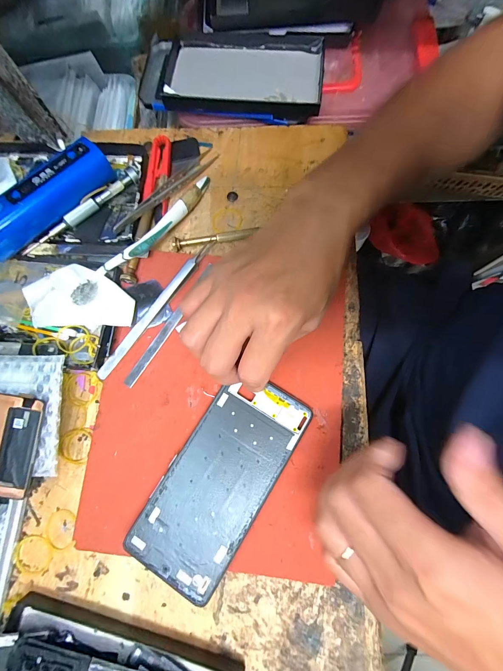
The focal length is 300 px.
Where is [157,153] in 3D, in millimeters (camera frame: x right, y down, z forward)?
(-92, -179, 296)

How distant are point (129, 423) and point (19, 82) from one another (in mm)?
298

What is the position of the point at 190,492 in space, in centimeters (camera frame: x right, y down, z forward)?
(-4.6, 11.9, 22.9)

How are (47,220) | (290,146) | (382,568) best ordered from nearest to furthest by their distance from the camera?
1. (382,568)
2. (47,220)
3. (290,146)

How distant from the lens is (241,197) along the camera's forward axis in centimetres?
29.4

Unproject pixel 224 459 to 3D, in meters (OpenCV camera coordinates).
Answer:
(-0.021, 0.097, 0.235)

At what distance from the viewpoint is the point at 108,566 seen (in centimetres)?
23.2

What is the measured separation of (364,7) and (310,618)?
22.19 inches

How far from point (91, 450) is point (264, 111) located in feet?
1.216

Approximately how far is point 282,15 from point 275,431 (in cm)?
42.6

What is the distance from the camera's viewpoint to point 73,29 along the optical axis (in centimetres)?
42.6

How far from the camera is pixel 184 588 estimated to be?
8.47 inches

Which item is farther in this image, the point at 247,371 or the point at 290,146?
the point at 290,146

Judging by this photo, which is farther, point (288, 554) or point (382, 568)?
point (288, 554)

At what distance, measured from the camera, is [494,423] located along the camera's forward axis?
25.8cm

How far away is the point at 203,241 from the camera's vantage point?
0.280 meters

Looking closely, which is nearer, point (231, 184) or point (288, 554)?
point (288, 554)

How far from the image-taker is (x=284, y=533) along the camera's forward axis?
22.8cm

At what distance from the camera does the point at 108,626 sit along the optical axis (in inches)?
8.50

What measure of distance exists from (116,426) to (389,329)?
12.77 inches

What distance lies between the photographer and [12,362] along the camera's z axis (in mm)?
222

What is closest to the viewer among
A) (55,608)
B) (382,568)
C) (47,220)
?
(382,568)

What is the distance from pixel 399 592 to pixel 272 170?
32.8 cm
